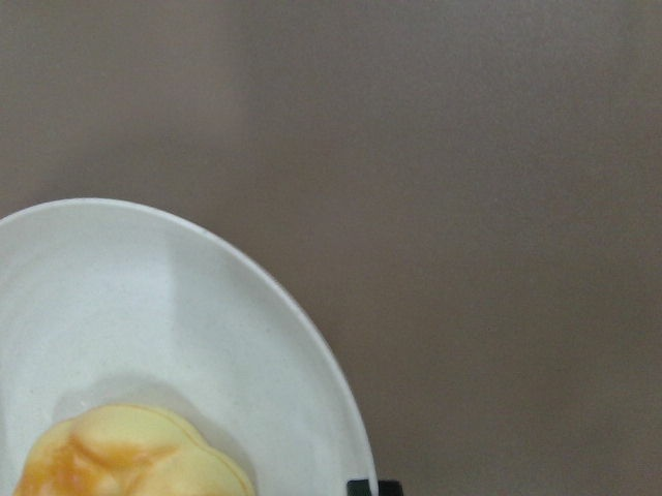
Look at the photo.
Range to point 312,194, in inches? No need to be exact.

~9 in

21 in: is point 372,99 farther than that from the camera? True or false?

false

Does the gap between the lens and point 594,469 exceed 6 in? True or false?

true

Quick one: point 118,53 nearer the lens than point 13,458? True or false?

false

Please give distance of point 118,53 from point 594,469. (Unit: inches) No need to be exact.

~12 in

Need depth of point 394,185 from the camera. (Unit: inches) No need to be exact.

~9 in

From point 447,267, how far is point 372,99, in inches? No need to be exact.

~3 in

